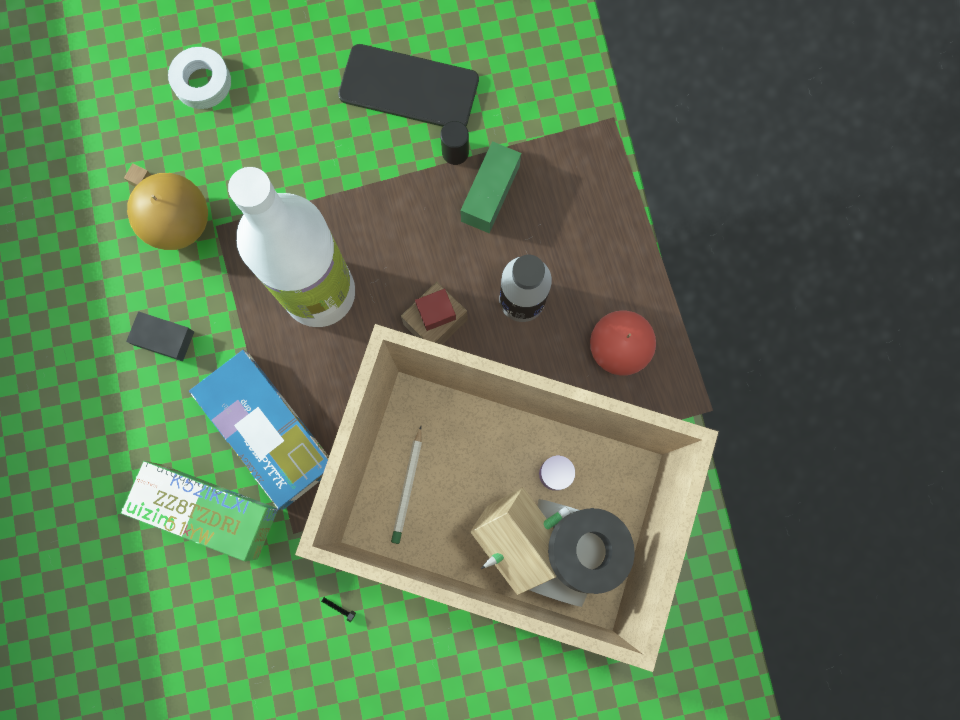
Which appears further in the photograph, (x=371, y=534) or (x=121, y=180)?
(x=121, y=180)

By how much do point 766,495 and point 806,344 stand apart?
31.4 centimetres

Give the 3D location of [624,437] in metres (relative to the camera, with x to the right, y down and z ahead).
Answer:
(0.140, 0.075, 0.889)

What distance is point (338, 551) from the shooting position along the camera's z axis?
77.9 centimetres

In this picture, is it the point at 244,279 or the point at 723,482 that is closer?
the point at 244,279

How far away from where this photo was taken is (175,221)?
903 mm

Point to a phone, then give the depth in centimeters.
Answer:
(408,86), 98.9 centimeters

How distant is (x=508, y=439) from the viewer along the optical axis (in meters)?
0.927

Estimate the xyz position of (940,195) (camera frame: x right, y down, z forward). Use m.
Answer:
(0.948, -0.339, 1.895)

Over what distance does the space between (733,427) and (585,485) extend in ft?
3.185

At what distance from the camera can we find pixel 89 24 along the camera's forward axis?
1007mm

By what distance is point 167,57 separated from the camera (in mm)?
1001

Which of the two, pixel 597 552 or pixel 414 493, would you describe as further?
pixel 414 493

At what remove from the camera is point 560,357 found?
3.102ft

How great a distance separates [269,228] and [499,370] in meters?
0.219

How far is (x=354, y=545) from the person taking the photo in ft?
2.979

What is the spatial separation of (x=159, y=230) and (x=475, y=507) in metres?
0.414

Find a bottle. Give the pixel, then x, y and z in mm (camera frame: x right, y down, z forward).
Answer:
(524, 288), at (41, -66, 853)

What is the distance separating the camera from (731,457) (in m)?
1.797
